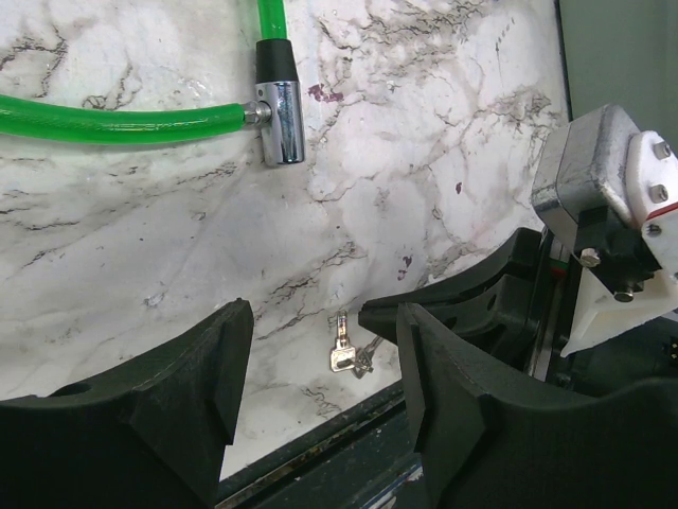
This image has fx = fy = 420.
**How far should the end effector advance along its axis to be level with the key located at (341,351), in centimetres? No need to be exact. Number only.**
5

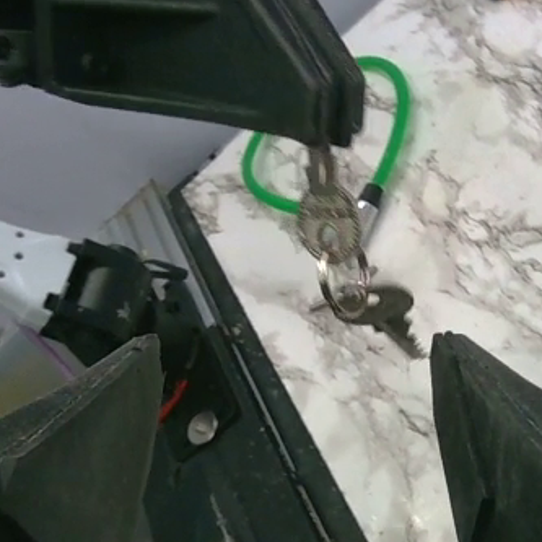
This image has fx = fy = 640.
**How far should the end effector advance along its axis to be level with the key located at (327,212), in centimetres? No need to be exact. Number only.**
2

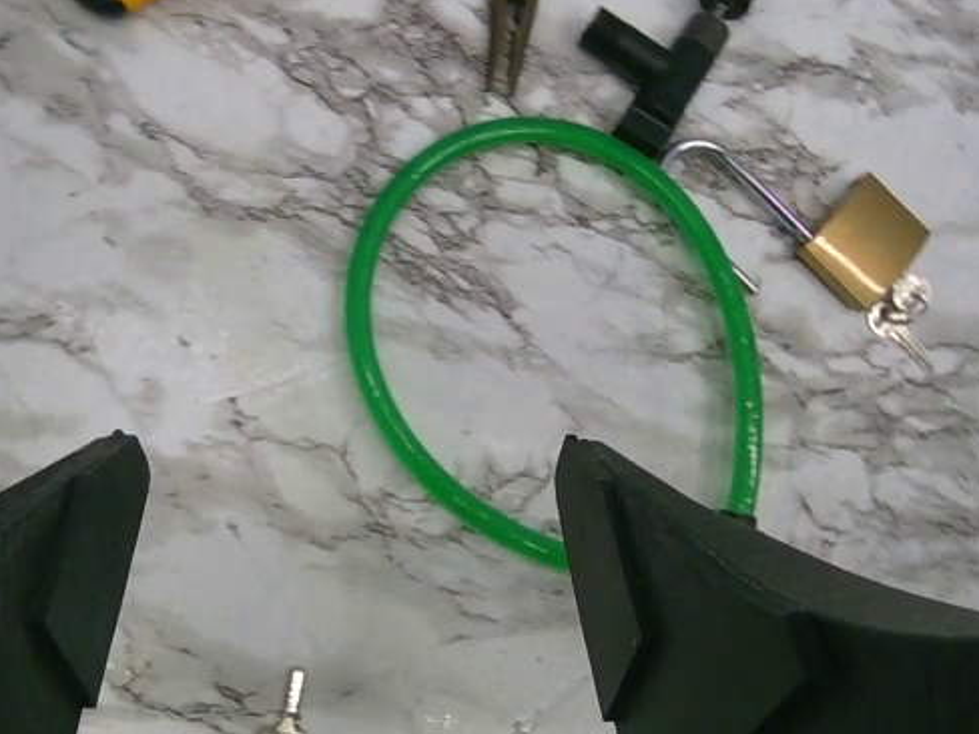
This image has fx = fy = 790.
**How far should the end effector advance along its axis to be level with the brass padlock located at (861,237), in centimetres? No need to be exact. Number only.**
21

